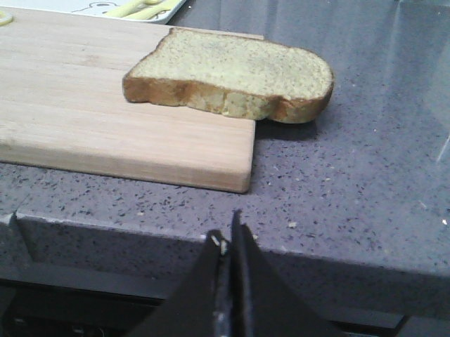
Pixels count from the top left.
Which way should the wooden cutting board at <106, 113> be pushed to move it toward the middle of the photo, right or left? Right.
Compared with the spot now at the image centre, does the wooden cutting board at <106, 113> slip out of the picture later or earlier when the camera turns left? Later.
